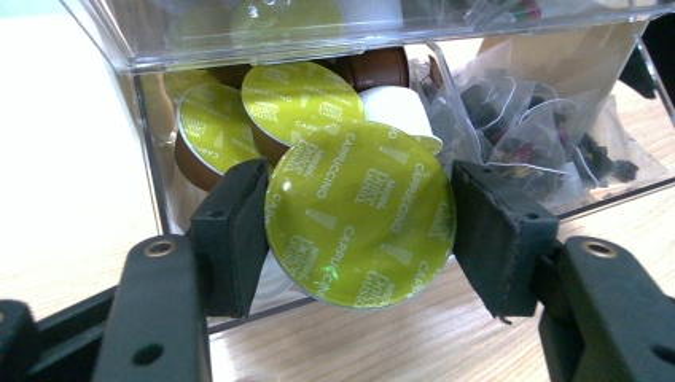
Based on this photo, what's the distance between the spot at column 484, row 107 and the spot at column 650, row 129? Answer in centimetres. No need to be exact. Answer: 26
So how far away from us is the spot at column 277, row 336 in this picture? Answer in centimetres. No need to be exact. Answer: 18
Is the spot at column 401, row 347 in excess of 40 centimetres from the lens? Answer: Nope
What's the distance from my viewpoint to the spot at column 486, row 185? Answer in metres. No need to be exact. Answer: 0.08
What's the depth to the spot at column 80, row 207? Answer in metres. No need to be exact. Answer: 0.22
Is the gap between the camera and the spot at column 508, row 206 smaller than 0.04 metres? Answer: Nope
